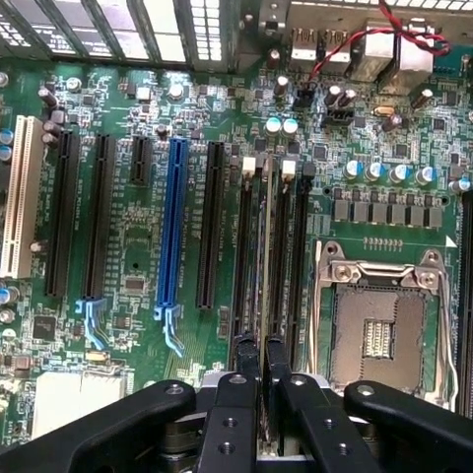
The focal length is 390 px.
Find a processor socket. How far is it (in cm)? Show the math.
Location: (376, 325)
Opposite edges: (310, 317), (449, 330)
Size in the image = √((449 − 310)² + (330 − 317)²) = 140 px
True size ≈ 7.5 cm
Depth = focal length × true size ÷ size in the image = 390 × 7.5 ÷ 140 = 20.9 cm
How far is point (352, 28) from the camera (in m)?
0.199
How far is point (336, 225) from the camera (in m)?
0.214
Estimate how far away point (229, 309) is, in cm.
21.1
